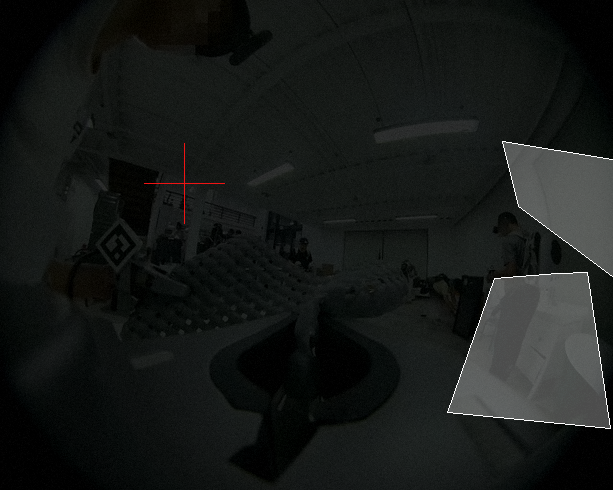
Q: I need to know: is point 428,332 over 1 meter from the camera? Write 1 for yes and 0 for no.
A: 1
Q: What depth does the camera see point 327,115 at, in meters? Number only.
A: 1.39
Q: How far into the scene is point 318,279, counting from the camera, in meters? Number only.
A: 0.37
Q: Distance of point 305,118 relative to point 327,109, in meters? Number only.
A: 0.29
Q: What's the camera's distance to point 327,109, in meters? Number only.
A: 1.29
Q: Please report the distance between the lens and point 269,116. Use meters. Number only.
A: 1.43
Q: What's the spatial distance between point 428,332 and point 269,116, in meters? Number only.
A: 4.05
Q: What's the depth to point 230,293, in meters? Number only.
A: 0.27
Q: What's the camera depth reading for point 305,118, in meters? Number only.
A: 1.46
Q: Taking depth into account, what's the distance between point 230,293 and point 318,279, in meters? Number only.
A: 0.22
